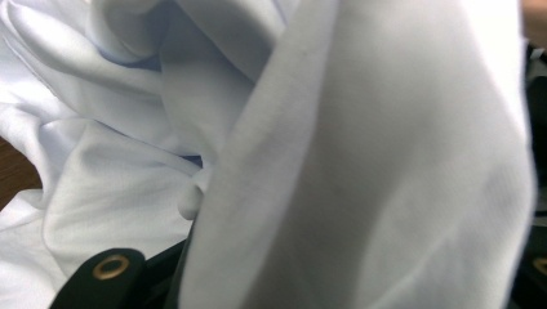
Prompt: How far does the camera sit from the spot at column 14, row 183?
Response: 29.2 centimetres

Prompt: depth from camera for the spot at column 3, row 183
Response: 29.0 centimetres

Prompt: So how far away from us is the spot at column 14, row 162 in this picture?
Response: 29.7 centimetres

